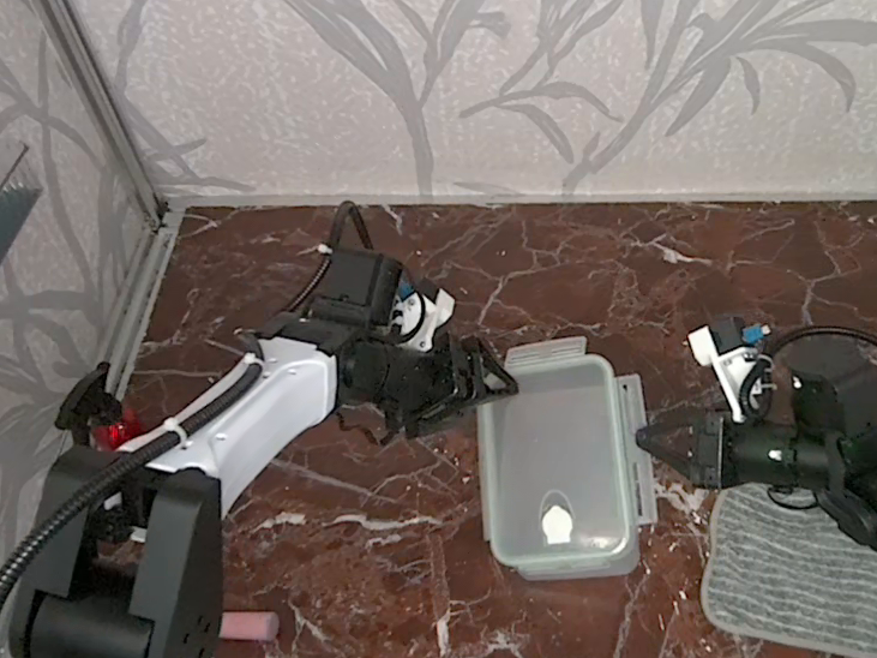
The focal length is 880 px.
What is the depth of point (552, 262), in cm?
116.7
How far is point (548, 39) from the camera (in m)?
1.080
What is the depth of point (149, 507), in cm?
50.4
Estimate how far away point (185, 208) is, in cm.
124.2
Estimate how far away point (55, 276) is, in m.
1.047
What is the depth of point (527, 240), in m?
1.193
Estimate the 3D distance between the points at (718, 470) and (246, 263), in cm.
70.9
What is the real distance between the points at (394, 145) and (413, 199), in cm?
9.2
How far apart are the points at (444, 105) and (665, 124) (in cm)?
29.4
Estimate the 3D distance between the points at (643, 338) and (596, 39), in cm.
37.1
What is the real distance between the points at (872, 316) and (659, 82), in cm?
40.0
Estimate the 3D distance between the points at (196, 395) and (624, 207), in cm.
60.7
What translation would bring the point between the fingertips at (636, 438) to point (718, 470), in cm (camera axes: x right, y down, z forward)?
5.7, 0.9, -9.3
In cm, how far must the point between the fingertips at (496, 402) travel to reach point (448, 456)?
13.1
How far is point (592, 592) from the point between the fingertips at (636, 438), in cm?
17.9
